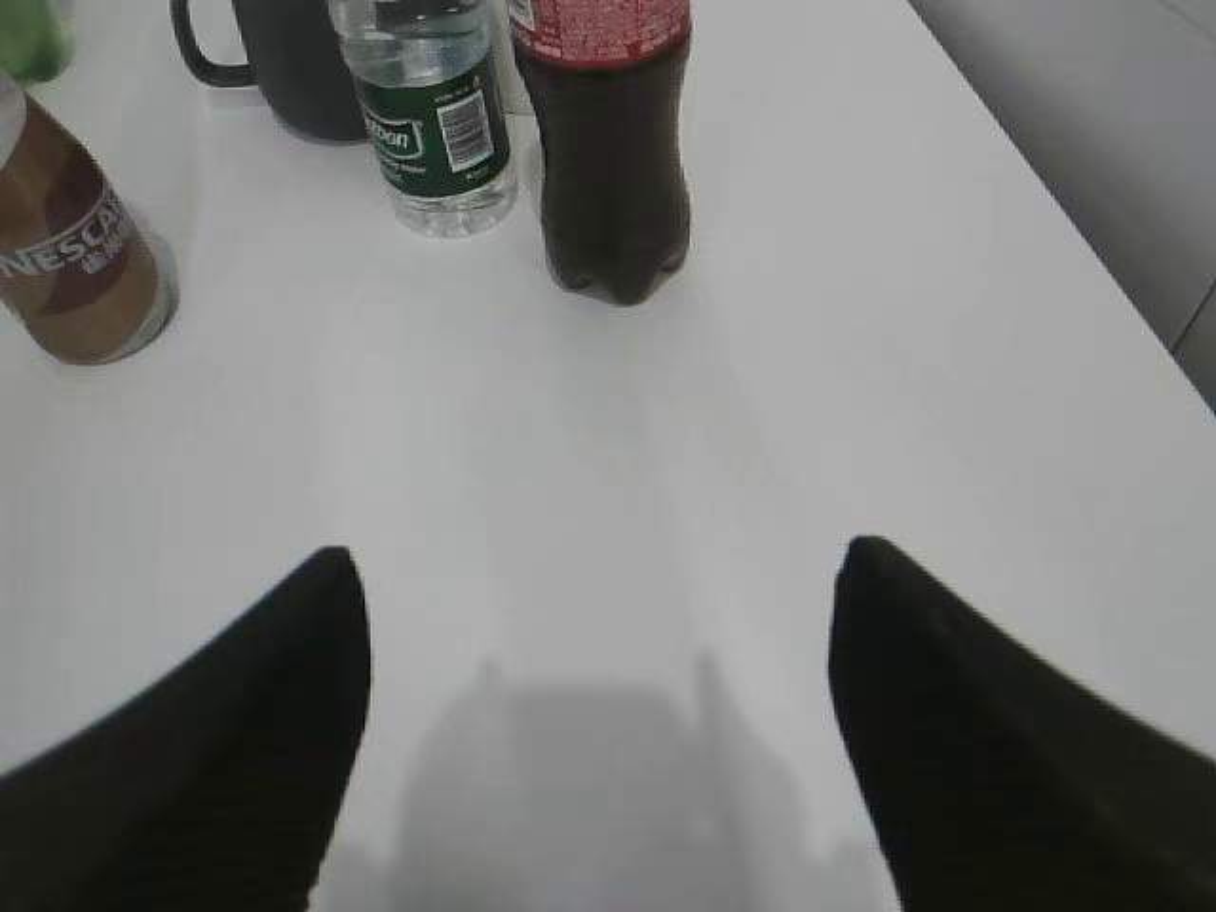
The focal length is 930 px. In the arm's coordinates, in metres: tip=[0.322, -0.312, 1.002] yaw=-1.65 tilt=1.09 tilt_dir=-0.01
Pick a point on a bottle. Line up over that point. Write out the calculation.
Bottle: pixel (73, 240)
Going straight down, the gripper lands at: (673, 878)
Error right in the image ≈ -0.189 m
Error up in the image ≈ 0.196 m
Image right, in the arm's axes = (cos(yaw), sin(yaw)) = (cos(-1.65), sin(-1.65)) = (-0.079, -0.997)
Image up, in the arm's axes = (-sin(yaw), cos(yaw)) = (0.997, -0.079)
Move = error right × image right + error up × image up = -0.189 × (-0.079, -0.997) + 0.196 × (0.997, -0.079) = (0.210, 0.173) m
Goal = tip + move = (0.322, -0.312) + (0.210, 0.173) = (0.532, -0.139) m
Length of the move = √(0.210² + 0.173²) = 0.272 m
Lined up already (within 0.02 m)? 0.272 ≥ 0.02, so no
